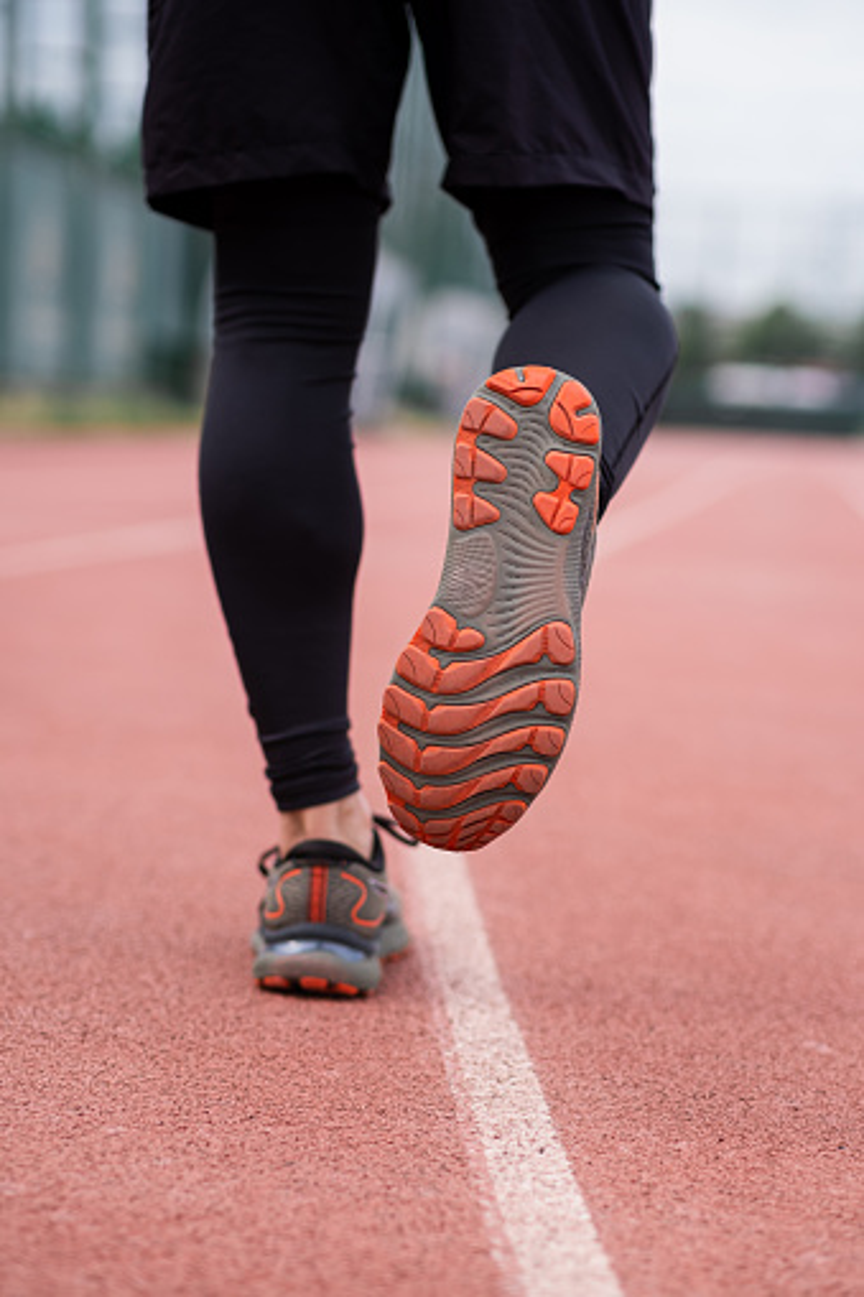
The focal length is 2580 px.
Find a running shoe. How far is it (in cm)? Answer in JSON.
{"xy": [500, 615], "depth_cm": 149.4}
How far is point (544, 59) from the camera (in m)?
1.62
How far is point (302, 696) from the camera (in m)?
1.75
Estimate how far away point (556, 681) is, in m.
1.50
